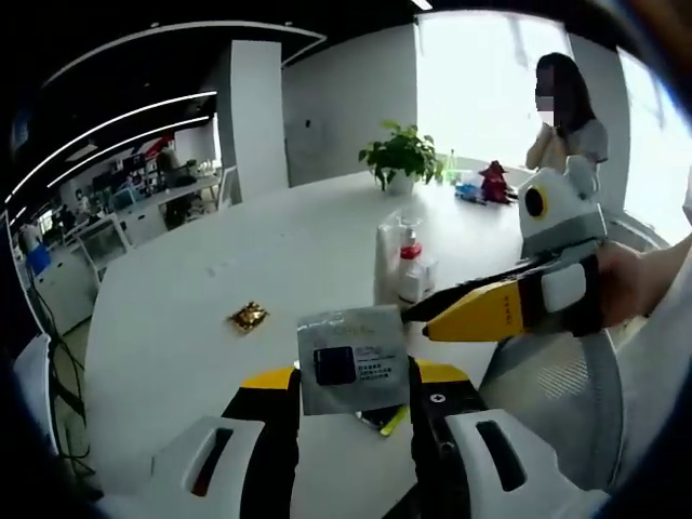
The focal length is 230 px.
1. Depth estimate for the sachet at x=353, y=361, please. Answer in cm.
11.2 cm
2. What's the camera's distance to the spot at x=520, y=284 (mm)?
77 mm
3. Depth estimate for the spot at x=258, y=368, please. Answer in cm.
28.7 cm
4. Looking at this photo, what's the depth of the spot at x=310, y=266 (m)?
0.520 m
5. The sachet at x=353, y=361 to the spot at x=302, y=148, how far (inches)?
148.3 in
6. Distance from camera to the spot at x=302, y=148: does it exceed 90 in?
Yes
